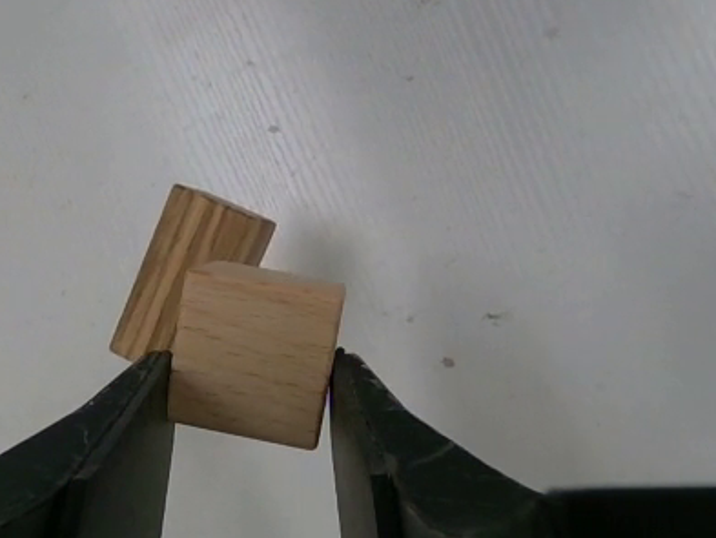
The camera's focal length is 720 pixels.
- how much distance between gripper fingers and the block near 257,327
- 2.0cm
